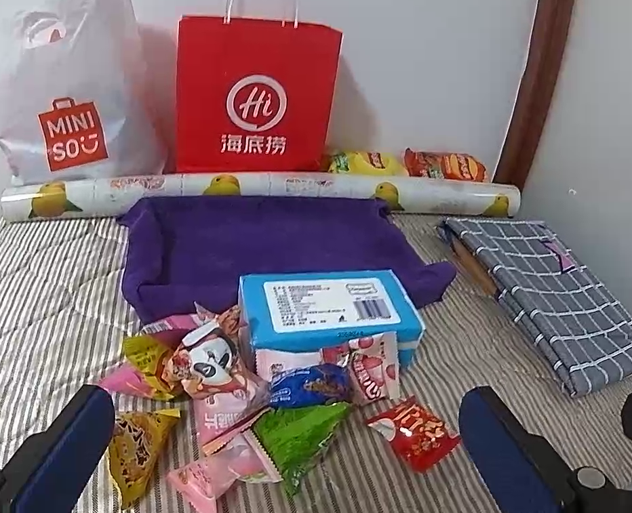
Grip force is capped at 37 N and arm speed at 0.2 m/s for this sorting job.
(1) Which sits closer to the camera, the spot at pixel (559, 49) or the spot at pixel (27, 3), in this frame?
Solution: spot at pixel (27, 3)
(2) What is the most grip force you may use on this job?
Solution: 37 N
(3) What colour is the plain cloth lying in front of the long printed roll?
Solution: Purple
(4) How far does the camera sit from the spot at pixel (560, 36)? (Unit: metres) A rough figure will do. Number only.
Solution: 0.66
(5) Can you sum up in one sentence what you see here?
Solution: A pile of colourful wrapped snacks lies on a striped quilted surface beside a box, with folded cloths, a long printed roll and two shopping bags behind.
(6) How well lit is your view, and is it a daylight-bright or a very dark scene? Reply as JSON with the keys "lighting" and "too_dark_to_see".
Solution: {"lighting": "fairly even indoor light", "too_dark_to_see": false}
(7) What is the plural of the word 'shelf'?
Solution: Shelves
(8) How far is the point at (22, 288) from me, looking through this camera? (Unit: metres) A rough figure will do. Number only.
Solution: 0.39
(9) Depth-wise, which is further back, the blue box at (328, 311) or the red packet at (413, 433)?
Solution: blue box
